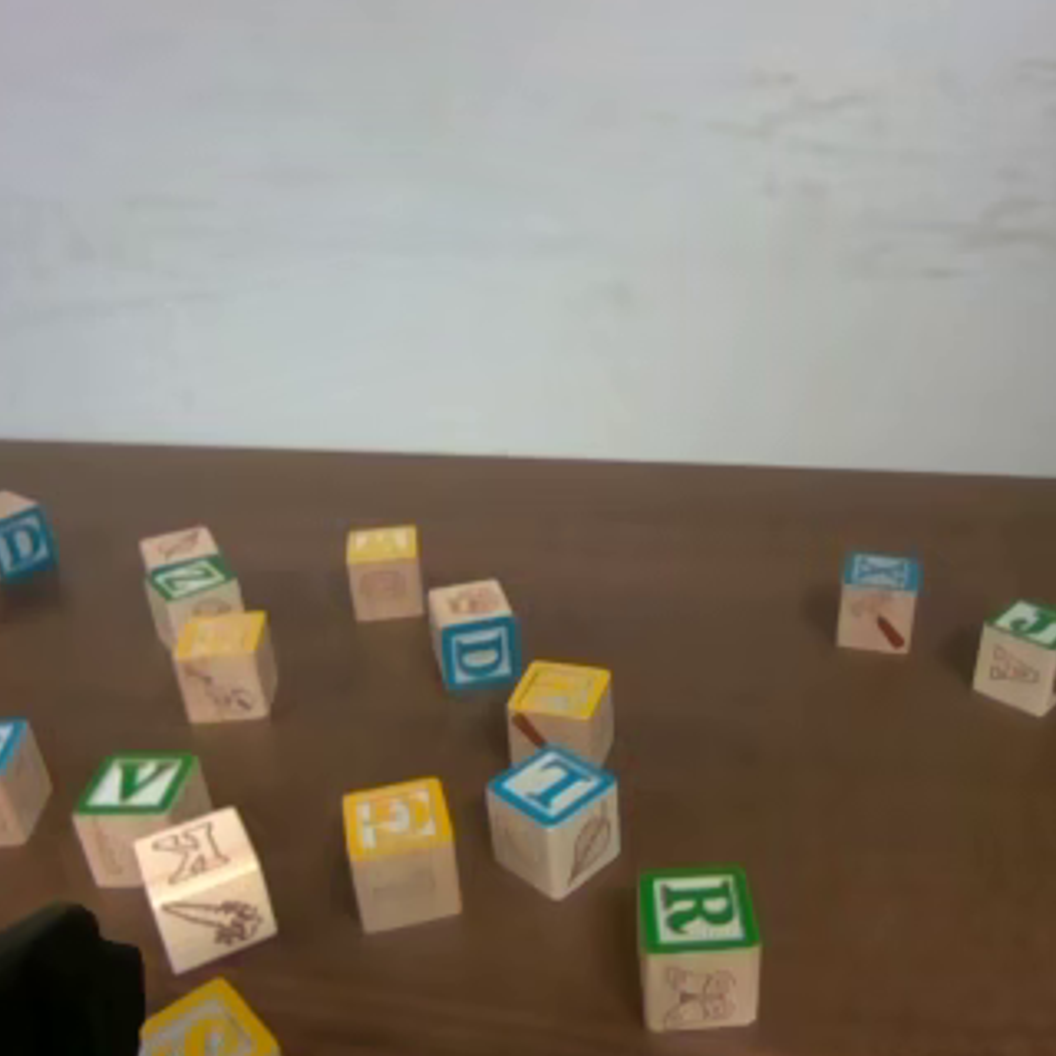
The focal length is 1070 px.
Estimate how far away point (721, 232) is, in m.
0.575
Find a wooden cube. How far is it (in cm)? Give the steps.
Pixel: (694, 899)
Edges: (696, 870), (705, 1028)
Span in the image = √((705 − 696)² + (1028 − 870)²) = 158 px
Real span ≈ 4.2 cm
Distance from the camera = focal length × real span / span in the image = 1070 × 4.2 / 158 = 28.4 cm
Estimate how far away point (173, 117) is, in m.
0.579
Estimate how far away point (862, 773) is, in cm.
38.7
